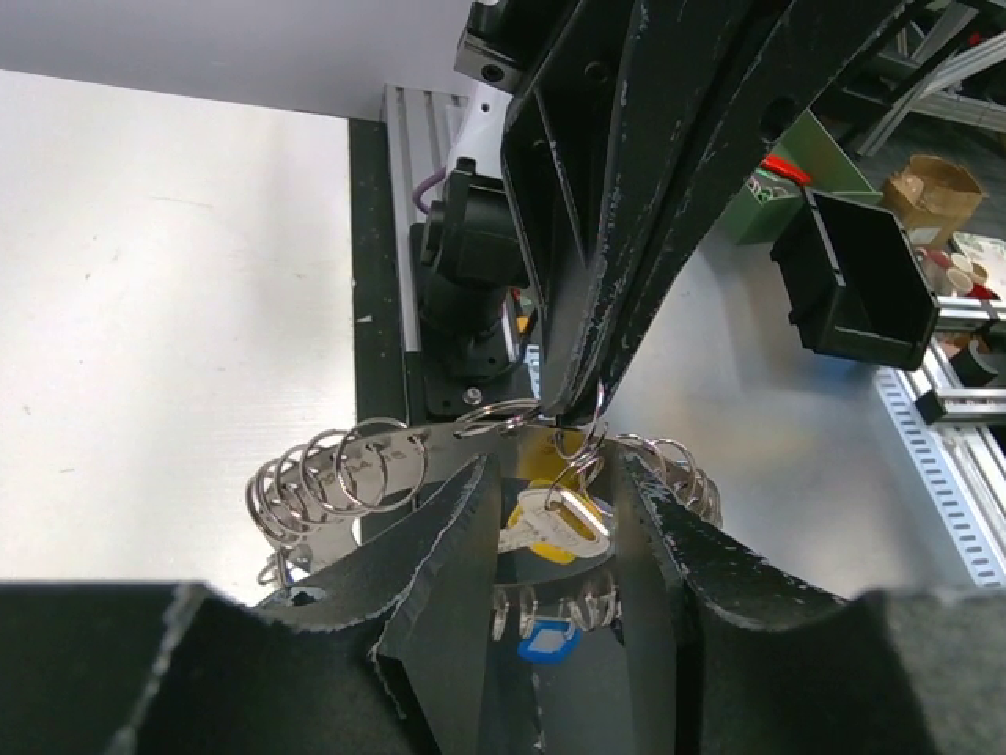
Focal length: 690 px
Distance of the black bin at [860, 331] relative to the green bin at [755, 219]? Roughly 0.161 metres.
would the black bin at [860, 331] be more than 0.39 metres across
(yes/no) No.
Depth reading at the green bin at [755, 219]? Roughly 0.709 metres.
